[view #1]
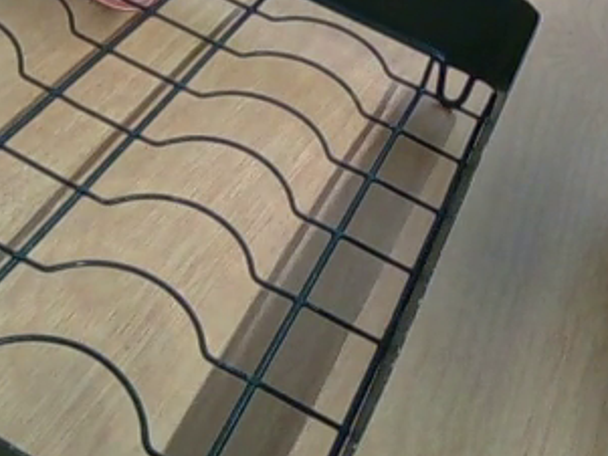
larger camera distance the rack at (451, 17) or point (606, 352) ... The rack at (451, 17).
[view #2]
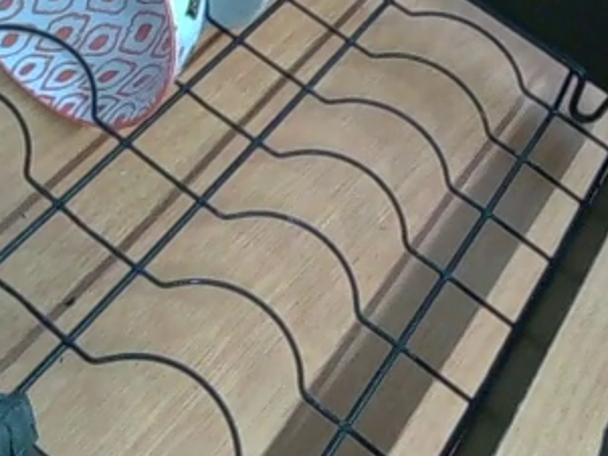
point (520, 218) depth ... 0.348m.
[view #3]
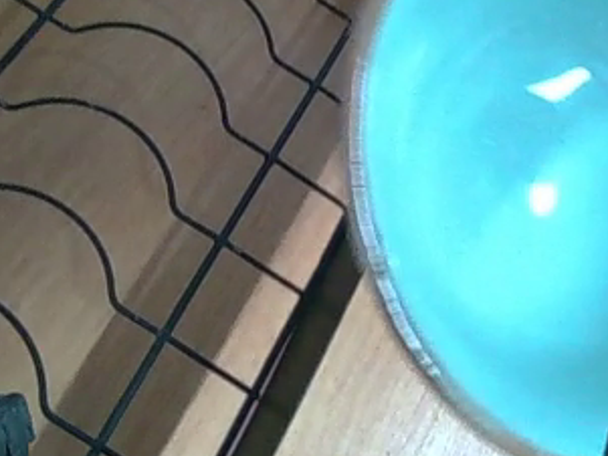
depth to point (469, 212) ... 0.164m.
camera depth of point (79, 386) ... 0.250m.
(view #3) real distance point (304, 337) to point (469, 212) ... 0.121m.
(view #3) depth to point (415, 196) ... 0.154m.
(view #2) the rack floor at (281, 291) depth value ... 0.310m.
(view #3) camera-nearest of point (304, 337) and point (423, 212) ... Point (423, 212).
